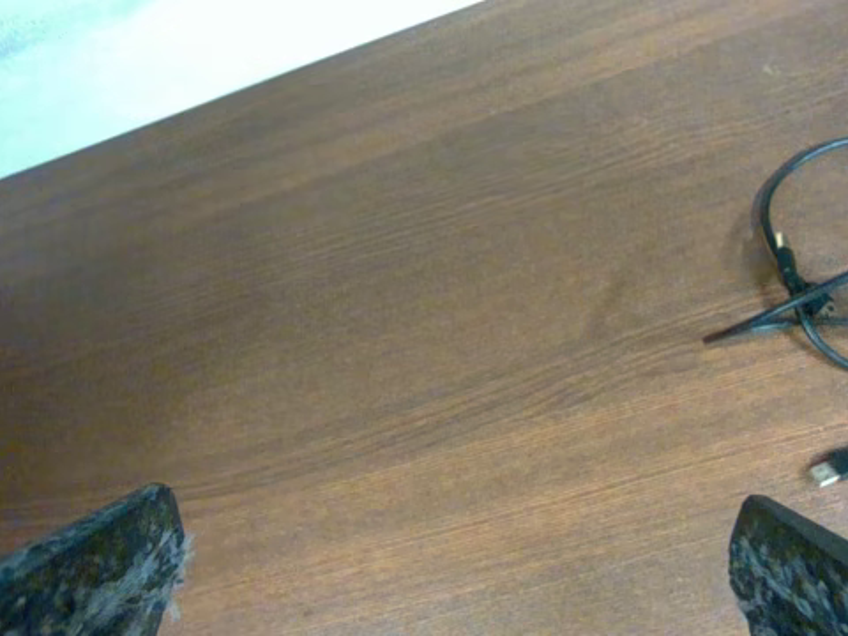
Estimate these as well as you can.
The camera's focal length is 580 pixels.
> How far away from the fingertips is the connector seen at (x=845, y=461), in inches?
The connector seen at (x=845, y=461) is 14.6 in away.
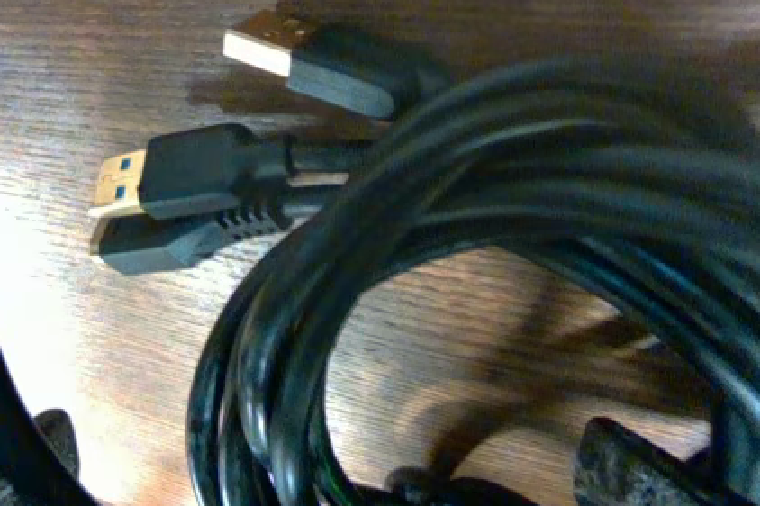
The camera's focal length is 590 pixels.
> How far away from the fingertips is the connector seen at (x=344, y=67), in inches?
The connector seen at (x=344, y=67) is 2.4 in away.
